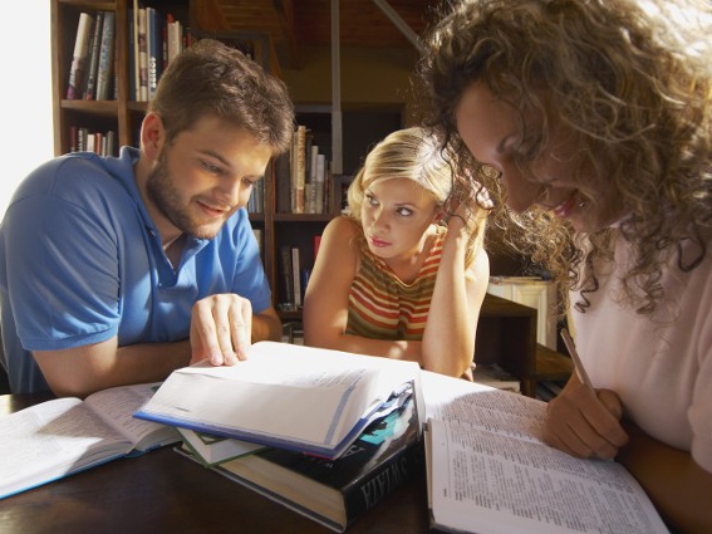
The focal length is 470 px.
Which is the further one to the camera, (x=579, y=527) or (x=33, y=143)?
(x=33, y=143)

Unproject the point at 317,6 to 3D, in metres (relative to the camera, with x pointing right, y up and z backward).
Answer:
(-0.28, 1.88, -3.42)

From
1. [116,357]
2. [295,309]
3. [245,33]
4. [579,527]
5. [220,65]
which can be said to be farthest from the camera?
[295,309]

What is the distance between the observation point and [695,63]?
1.62 ft

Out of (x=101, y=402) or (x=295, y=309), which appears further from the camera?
(x=295, y=309)

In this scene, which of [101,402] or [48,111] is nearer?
[101,402]

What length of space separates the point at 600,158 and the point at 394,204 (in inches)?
27.8

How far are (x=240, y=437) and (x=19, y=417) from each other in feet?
1.21

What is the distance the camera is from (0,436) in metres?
0.58

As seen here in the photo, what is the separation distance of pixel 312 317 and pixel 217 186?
417 millimetres

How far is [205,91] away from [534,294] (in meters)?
2.85

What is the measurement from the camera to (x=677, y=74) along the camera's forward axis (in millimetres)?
501

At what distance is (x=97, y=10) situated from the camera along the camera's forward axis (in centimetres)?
179

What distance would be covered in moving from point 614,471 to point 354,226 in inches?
36.8

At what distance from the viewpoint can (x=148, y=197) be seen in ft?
3.56

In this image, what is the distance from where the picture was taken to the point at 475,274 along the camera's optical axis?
1334 mm

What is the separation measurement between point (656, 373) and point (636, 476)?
0.13 metres

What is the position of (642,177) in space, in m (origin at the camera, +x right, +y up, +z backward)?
(0.32, 0.10, -0.53)

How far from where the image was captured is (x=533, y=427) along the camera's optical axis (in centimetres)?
65

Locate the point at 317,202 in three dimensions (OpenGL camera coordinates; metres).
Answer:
(-0.17, 0.28, -2.08)

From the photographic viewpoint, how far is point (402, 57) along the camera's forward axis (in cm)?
407

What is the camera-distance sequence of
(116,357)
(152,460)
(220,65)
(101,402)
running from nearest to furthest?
(152,460) < (101,402) < (116,357) < (220,65)

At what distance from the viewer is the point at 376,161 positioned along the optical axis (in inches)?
48.8
